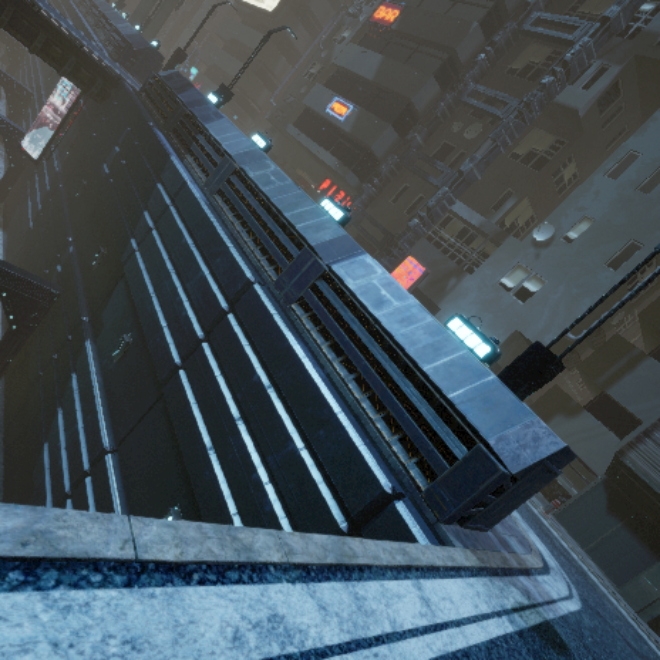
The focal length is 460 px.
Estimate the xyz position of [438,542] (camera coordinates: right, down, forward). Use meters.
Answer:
(1.53, 3.01, 6.22)

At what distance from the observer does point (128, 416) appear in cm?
1185

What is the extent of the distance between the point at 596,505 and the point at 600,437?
3508mm

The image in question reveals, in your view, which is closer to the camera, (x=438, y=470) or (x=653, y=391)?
(x=438, y=470)

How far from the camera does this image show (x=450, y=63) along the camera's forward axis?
25.2m

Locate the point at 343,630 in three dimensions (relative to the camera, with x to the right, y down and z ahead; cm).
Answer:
(9, 213, 304)

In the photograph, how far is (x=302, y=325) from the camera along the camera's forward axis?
382 inches

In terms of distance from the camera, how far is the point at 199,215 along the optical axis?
13.2 metres

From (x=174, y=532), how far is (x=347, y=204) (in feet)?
91.4

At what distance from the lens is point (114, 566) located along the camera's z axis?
86.0 inches

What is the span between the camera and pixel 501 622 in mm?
5209

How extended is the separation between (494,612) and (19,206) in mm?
33180

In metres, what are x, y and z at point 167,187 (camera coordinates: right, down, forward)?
(-5.40, -4.64, 15.30)

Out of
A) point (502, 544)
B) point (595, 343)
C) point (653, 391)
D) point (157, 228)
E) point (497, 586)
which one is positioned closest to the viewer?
point (497, 586)

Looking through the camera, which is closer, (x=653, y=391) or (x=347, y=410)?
(x=347, y=410)

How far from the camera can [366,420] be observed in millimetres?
7723

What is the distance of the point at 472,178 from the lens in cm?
2228

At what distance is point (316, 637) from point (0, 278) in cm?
1845

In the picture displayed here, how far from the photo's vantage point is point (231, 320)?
1042 centimetres

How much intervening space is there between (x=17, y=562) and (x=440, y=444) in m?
6.05

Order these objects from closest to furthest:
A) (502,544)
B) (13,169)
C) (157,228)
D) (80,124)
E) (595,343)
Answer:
(502,544), (157,228), (595,343), (80,124), (13,169)

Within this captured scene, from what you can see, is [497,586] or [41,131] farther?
[41,131]

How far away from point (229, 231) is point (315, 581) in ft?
35.5
